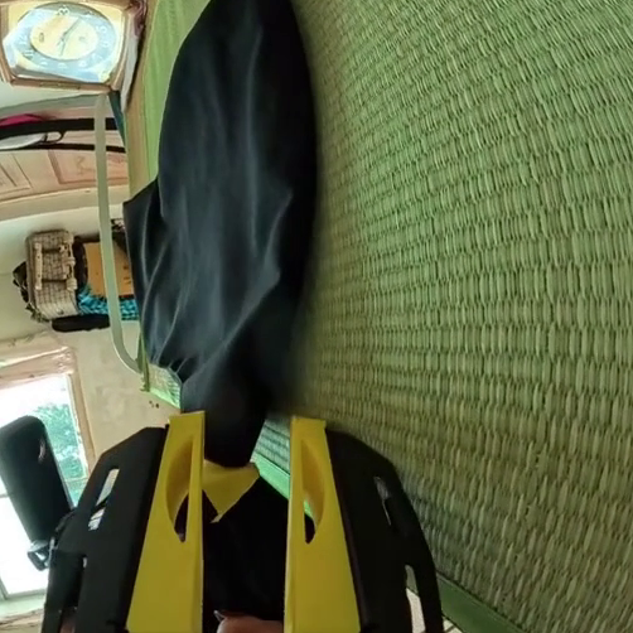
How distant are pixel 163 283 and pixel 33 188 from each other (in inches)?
78.56

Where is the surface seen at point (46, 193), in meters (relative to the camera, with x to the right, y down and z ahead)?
(-1.549, -0.878, 1.754)

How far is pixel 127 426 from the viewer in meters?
2.896

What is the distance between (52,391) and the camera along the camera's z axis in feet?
8.793

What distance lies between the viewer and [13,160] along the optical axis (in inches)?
49.60

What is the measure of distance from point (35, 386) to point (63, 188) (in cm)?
198.1

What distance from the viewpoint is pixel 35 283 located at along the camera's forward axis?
193.6cm

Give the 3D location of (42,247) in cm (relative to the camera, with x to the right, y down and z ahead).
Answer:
(-178.9, -60.2, 198.2)

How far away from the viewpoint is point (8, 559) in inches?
87.35

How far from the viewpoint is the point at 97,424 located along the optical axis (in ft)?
9.164

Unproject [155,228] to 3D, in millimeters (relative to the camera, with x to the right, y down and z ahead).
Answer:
(-199, -123, 434)

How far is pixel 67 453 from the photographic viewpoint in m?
2.708

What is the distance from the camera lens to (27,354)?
2.453 m

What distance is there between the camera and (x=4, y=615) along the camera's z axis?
5.976 ft
